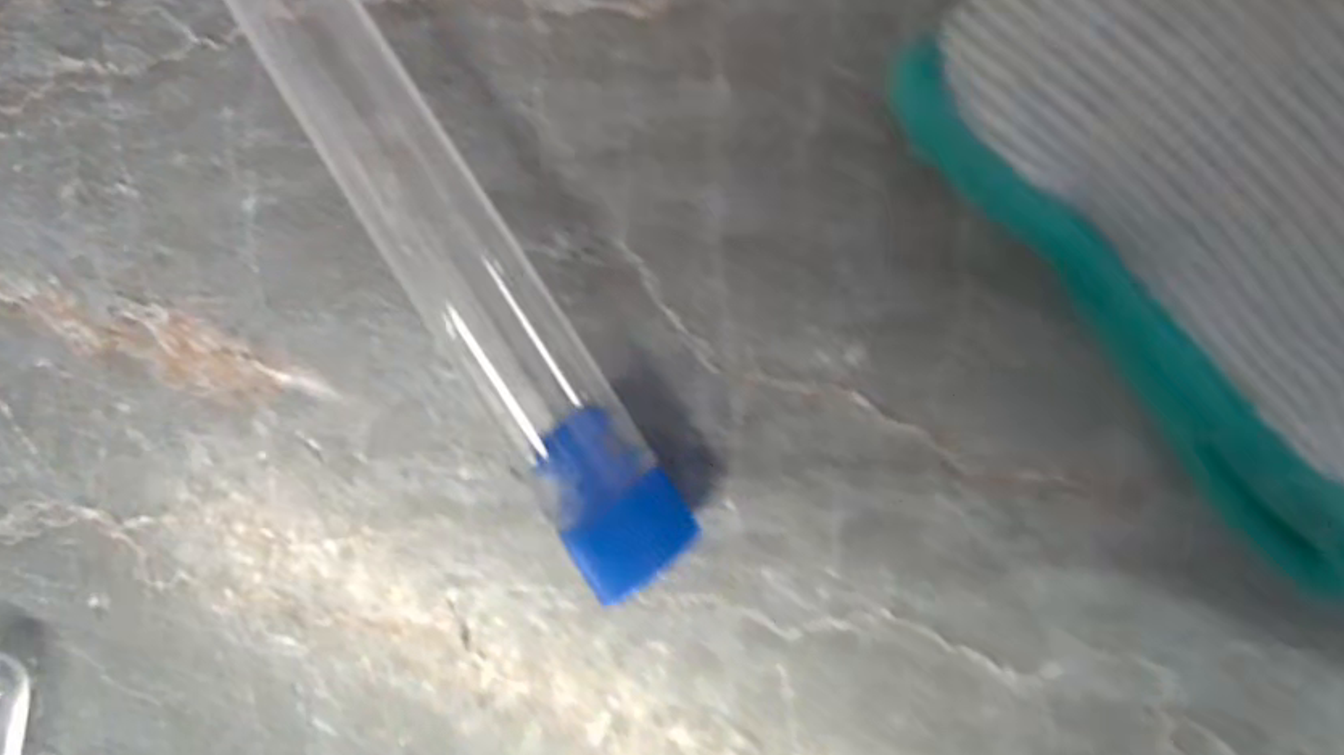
Can you estimate how long the blue stopper at 625,525 is?
2.1 cm.

What's the minimum gripper opening that fits around the blue stopper at 625,525?
1.4 cm.

